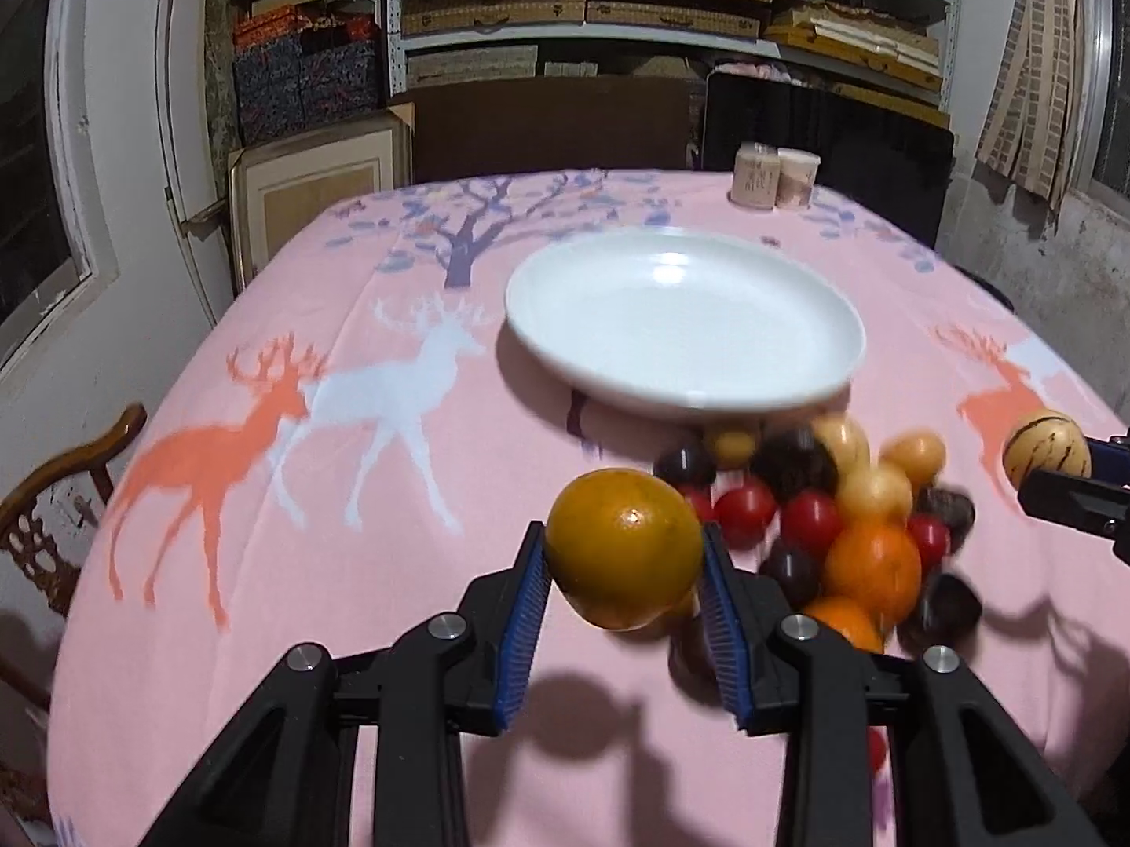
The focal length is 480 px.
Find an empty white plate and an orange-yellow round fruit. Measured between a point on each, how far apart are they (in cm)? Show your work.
Empty white plate: pixel (685, 321), depth ~ 35.6 cm
Orange-yellow round fruit: pixel (625, 549), depth ~ 9.6 cm
Gap across the image ~ 11.0 cm
Depth gap = 35.6 - 9.6 = 26.0 cm
Distance = sqrt(gap across the image**2 + depth gap**2) = sqrt(11.0**2 + 26.0**2) = 28.2 cm
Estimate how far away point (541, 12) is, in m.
1.00
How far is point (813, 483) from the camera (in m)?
0.22
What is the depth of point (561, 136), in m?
1.24
